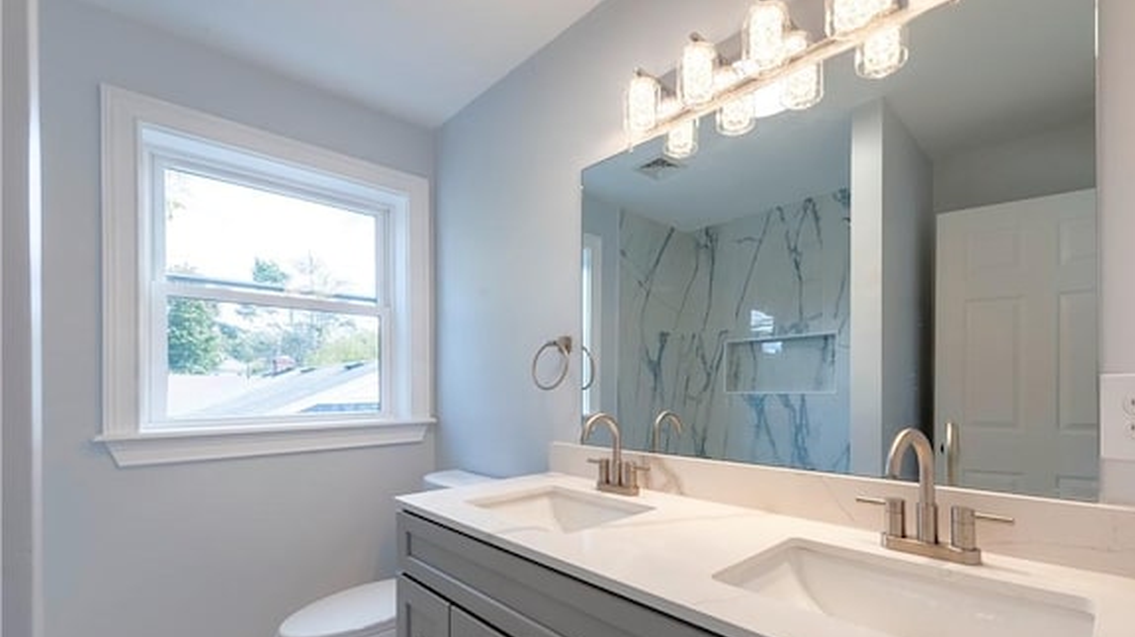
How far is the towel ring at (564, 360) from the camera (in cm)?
175.7
